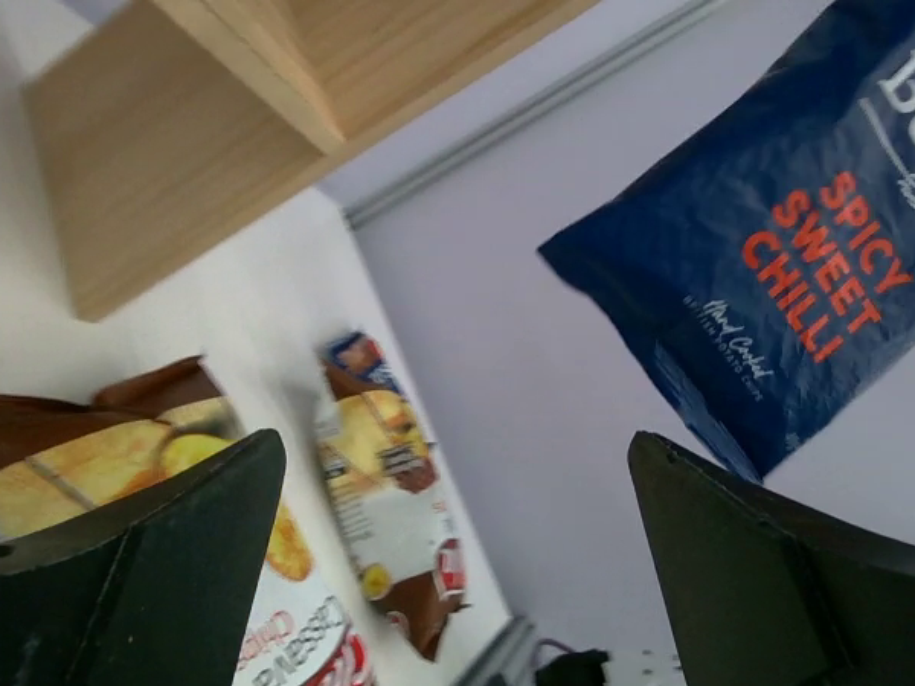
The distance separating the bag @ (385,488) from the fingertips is 412 millimetres.
